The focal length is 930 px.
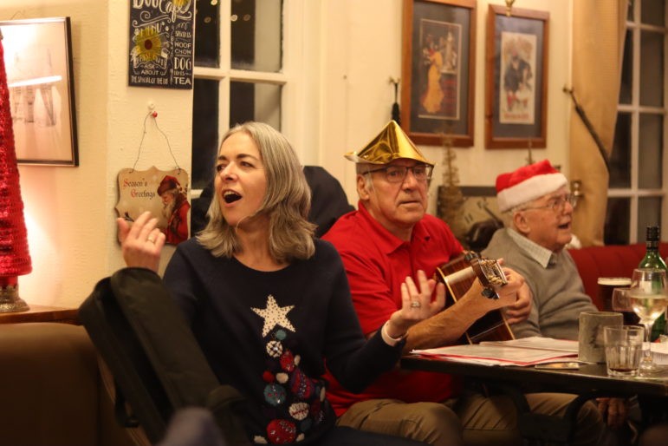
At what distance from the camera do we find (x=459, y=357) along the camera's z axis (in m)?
2.66

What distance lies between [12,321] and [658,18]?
14.7 feet

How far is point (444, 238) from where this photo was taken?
3.51 m

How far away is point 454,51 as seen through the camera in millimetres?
4551

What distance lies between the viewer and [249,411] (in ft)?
8.14

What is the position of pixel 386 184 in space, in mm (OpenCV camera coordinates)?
(185, -135, 3270)

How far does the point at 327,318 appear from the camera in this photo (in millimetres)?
2729

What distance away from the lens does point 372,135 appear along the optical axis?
4.13m

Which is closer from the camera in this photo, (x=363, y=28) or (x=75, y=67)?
(x=75, y=67)

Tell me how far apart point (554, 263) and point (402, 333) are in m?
1.36

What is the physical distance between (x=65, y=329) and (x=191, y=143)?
0.89 metres

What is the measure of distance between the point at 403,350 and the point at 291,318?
42 cm

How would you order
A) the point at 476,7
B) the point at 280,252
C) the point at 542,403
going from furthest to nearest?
the point at 476,7
the point at 542,403
the point at 280,252

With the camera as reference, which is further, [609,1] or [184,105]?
[609,1]

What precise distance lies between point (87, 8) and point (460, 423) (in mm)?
1735

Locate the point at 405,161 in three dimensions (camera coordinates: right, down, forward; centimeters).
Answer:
(25, -22, 329)

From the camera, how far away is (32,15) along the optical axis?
3.10 metres

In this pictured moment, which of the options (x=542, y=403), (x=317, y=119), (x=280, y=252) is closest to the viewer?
(x=280, y=252)

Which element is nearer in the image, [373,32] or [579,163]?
[373,32]

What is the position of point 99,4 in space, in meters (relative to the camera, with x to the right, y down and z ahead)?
(-0.72, -0.67, 2.88)

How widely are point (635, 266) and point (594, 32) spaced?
1294 millimetres

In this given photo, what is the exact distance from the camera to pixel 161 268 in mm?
3072

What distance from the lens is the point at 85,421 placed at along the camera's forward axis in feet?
7.85
